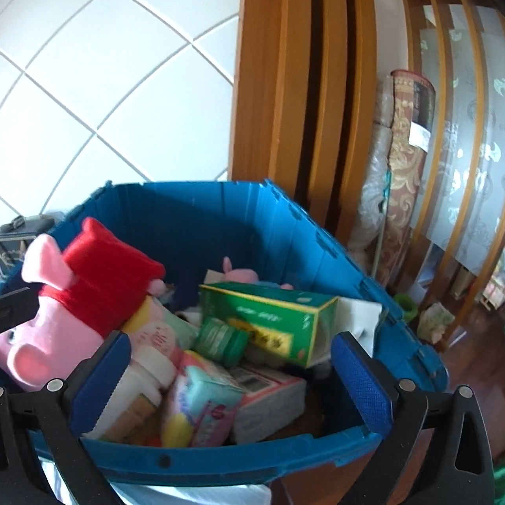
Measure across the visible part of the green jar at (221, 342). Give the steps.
Physical size ≈ 4.9 cm
Edge pixels: (199, 332), (243, 353)
Size in the image = √((243 - 199)² + (353 - 332)²) = 49 px
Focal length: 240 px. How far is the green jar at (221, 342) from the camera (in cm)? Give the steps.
Distance = focal length · physical size / size in the image = 240 · 4.9 / 49 = 24.0 cm
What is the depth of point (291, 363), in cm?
21.0
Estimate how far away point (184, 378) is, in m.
0.175
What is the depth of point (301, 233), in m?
0.361
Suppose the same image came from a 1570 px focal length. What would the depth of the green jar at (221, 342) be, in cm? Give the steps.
Distance = focal length · physical size / size in the image = 1570 · 4.9 / 49 = 157.0 cm
